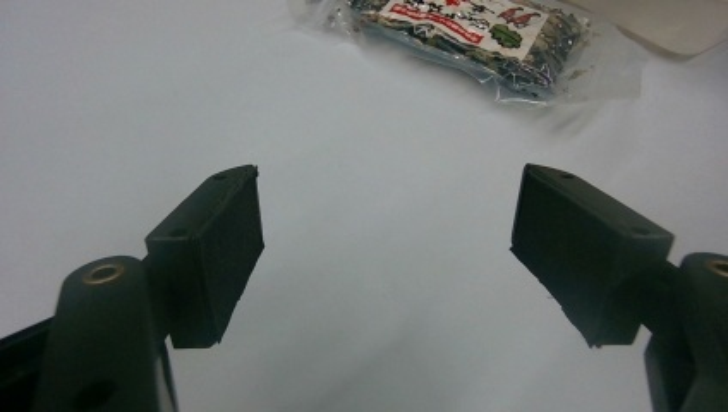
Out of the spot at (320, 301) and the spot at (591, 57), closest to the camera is the spot at (320, 301).
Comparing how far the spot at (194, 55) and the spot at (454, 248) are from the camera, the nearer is the spot at (454, 248).
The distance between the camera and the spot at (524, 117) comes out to 258 millimeters.
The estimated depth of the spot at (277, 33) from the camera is 294 millimeters.
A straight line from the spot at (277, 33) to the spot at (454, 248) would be 221 millimeters long.
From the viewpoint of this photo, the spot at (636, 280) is 74 millimeters away.
